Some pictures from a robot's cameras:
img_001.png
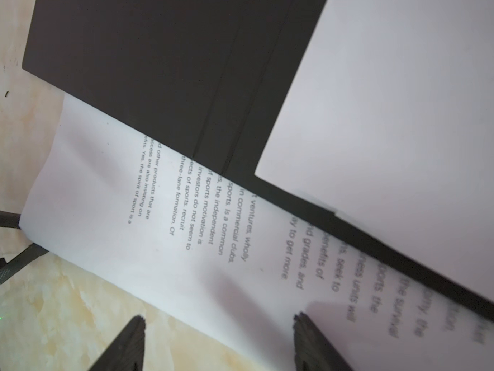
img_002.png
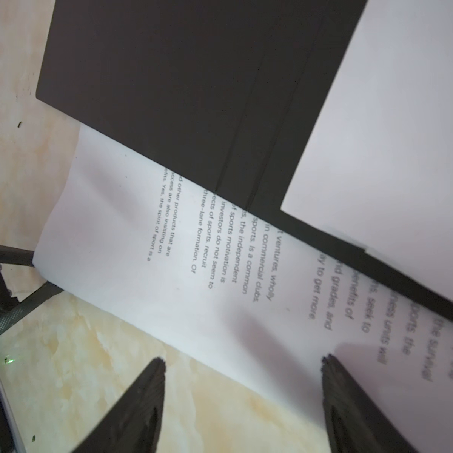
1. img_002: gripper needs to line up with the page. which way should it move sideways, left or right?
left
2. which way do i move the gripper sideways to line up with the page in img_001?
left
